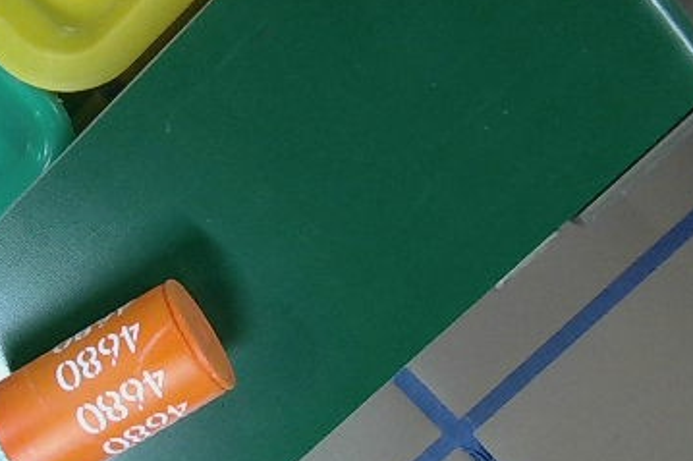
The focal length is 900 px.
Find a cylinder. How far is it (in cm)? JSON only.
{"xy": [147, 363], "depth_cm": 31.9}
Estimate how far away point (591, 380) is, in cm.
44.0
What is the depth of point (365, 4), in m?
0.32
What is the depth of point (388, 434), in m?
0.44
